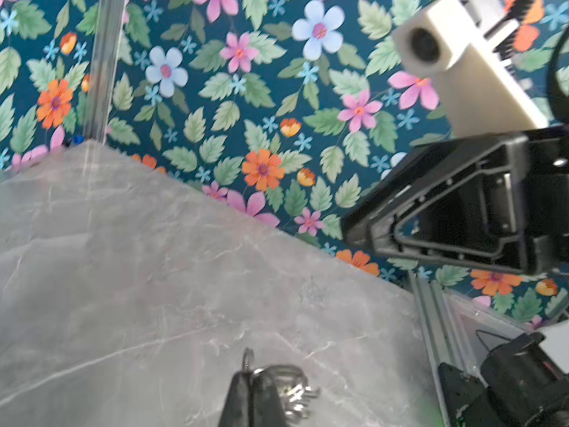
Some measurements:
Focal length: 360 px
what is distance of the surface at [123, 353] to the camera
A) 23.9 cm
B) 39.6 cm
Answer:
B
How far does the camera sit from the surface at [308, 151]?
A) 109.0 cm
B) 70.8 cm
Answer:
B
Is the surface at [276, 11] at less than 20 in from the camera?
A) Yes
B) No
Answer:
B
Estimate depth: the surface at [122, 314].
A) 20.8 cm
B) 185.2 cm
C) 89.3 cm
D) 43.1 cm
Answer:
D
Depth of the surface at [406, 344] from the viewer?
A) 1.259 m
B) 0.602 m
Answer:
B
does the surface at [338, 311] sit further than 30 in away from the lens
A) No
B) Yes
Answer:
A
